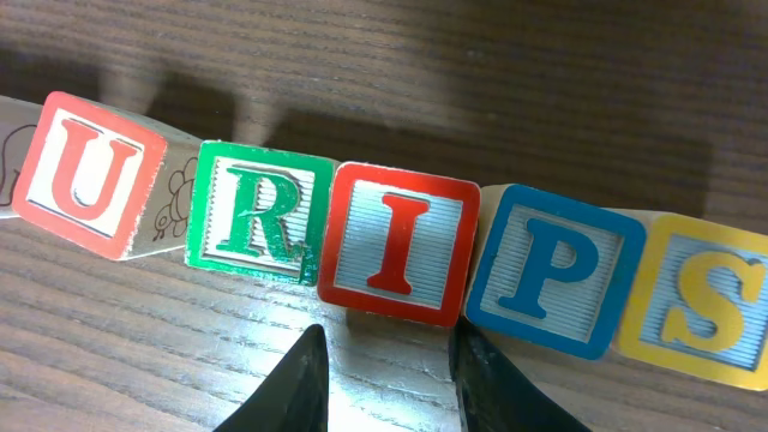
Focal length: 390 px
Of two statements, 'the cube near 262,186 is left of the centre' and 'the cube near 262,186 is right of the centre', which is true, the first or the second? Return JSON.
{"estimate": "the first"}

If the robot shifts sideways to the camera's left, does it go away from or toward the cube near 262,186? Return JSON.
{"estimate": "toward"}

